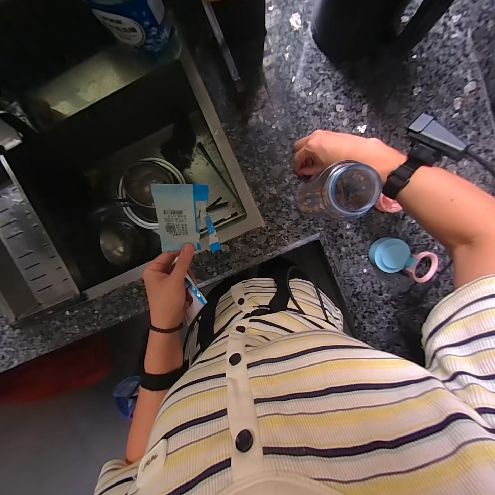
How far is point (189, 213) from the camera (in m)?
0.292
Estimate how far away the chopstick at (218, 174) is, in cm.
66.9
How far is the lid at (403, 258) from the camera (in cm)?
47.5
